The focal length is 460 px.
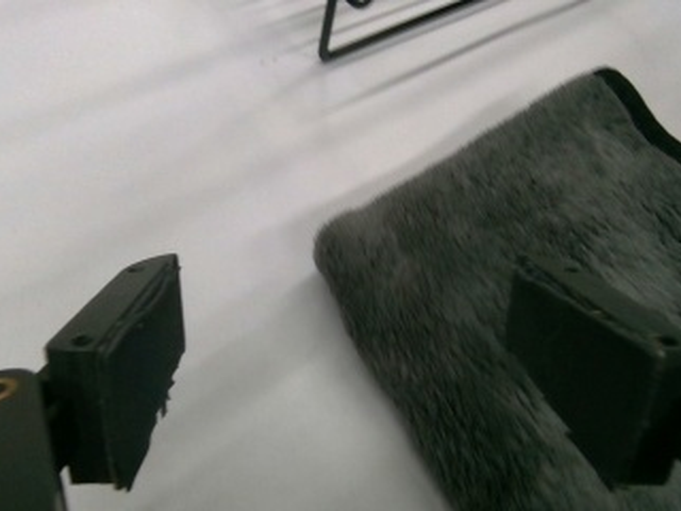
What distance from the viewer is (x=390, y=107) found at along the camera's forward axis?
206 millimetres

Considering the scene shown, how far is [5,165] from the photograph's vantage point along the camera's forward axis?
0.510ft

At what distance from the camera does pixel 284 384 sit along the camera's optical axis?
0.142m

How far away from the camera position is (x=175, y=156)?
17.2cm

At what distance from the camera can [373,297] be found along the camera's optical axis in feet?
0.478

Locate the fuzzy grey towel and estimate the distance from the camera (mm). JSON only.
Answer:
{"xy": [526, 245], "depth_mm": 158}

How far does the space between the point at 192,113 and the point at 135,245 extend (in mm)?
63

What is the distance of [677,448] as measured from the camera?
2.78 inches

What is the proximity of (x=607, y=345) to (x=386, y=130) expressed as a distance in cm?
14.3

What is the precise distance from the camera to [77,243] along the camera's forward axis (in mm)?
148

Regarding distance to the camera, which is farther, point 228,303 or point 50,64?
point 50,64

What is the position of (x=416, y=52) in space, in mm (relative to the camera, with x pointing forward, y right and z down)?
(227, 36, -98)

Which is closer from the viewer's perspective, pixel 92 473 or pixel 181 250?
pixel 92 473

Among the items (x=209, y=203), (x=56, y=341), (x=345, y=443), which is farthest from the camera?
(x=209, y=203)

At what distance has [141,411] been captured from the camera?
71 millimetres

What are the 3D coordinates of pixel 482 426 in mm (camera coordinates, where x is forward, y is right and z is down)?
(132, 39, 48)

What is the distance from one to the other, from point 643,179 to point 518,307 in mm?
117

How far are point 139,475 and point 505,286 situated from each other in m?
0.120
